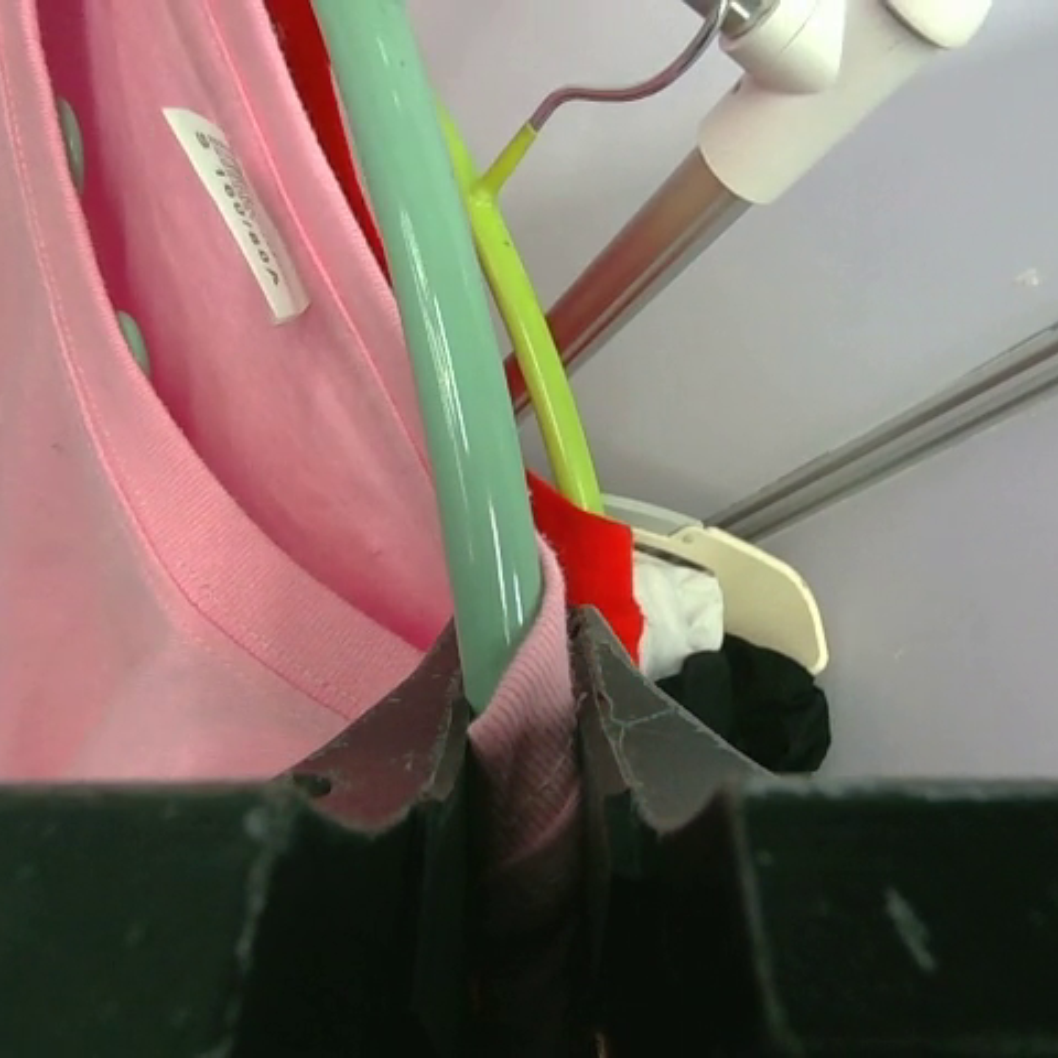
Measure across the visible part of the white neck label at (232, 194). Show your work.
Real size ≈ 4.2 cm
Edges: (187, 109), (298, 317)
Apparent size = √((298 − 187)² + (317 − 109)²) = 236 px
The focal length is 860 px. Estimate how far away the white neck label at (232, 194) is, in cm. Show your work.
Distance = focal length × real size / apparent size = 860 × 4.2 / 236 = 15.3 cm
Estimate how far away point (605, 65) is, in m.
0.43
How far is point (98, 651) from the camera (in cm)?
18.1
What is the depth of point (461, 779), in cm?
8.0
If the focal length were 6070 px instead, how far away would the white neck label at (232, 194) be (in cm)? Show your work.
Distance = focal length × real size / apparent size = 6070 × 4.2 / 236 = 108.0 cm
